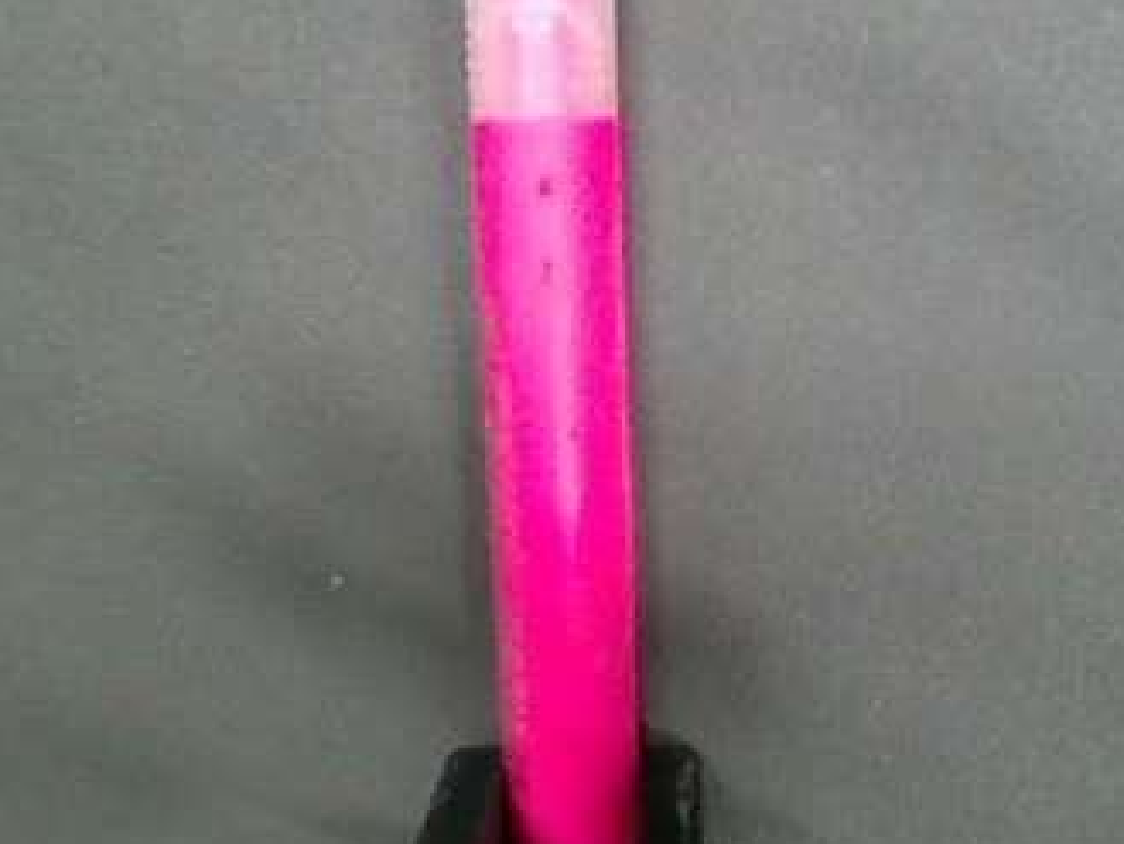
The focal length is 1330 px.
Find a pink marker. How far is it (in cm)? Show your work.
Location: (555, 507)
Edge pixels: (481, 359), (631, 353)
Size in the image = √((631 − 481)² + (359 − 353)²) = 150 px
Physical size ≈ 1.5 cm
Depth = focal length × physical size ÷ size in the image = 1330 × 1.5 ÷ 150 = 13.3 cm
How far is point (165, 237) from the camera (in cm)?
15.2
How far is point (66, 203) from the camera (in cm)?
15.1
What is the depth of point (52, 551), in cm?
16.2
